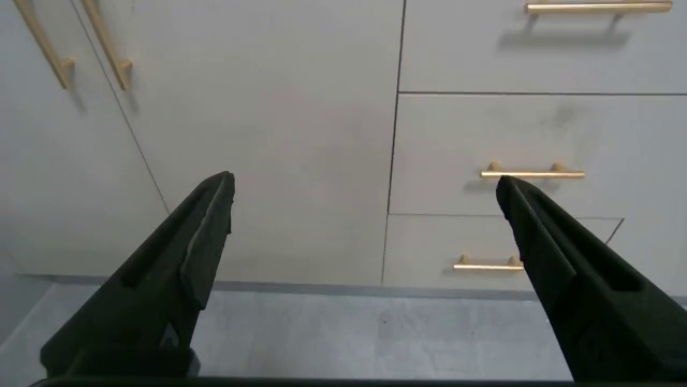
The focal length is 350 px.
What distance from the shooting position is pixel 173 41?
1.402 feet

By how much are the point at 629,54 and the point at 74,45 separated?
26.50 inches

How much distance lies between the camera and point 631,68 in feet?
1.390

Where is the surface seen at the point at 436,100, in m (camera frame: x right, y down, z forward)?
(0.120, -0.119, 0.454)

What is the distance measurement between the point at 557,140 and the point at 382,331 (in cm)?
48.4

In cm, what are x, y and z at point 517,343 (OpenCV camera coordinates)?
(35.0, 30.0, 70.7)

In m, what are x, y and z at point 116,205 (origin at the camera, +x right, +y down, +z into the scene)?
(-0.404, 0.022, 0.629)

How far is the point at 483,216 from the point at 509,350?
31.4 cm

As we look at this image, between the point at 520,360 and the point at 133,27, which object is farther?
the point at 520,360

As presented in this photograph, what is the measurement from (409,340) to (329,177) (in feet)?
1.301

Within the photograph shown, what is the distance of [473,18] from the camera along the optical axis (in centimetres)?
39.1

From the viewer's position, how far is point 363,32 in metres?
0.406

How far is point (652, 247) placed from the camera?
624 millimetres

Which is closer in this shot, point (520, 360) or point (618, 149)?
point (618, 149)

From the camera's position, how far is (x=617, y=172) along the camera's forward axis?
0.520m

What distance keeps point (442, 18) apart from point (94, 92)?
46.4 centimetres

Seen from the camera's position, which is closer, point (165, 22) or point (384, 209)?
point (165, 22)

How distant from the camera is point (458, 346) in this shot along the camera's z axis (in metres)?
0.708

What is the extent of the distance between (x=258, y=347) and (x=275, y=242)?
0.251m

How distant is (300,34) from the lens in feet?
1.351

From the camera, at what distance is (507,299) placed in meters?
0.769
